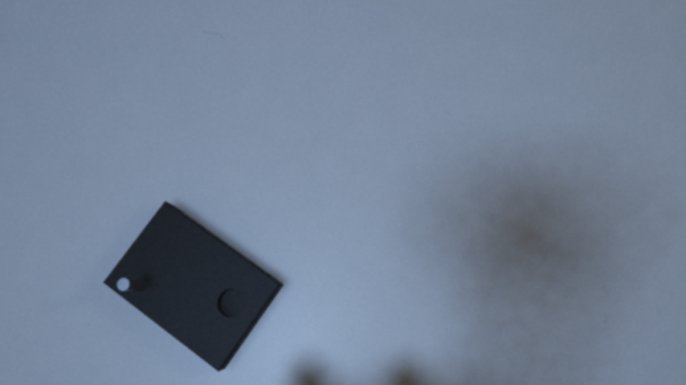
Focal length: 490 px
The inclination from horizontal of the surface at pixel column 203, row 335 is 0°.
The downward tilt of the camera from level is 77°.
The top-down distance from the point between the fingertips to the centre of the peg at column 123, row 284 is 85 millimetres.
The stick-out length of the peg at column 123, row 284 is 15 millimetres.
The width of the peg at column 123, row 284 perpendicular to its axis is 5 millimetres.
